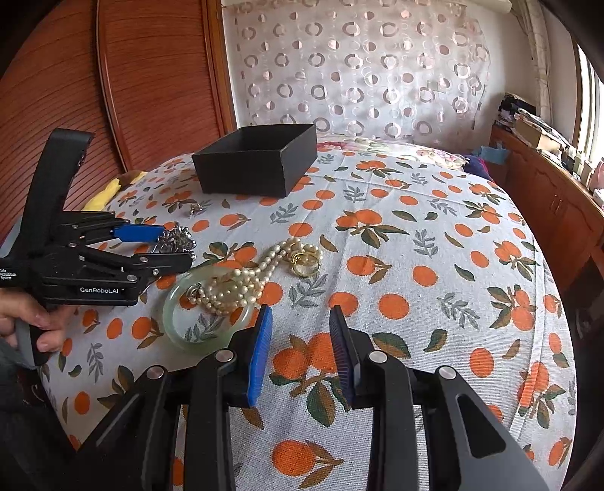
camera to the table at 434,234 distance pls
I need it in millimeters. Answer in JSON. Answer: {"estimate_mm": 194}
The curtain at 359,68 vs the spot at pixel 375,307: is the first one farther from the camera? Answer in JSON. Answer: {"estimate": true}
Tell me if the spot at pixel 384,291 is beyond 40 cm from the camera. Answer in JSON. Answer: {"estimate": false}
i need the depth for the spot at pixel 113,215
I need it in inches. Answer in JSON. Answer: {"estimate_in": 7}
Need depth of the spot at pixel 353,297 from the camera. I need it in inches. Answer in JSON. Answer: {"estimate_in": 6}
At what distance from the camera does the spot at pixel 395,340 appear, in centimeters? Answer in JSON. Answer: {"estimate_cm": 13}
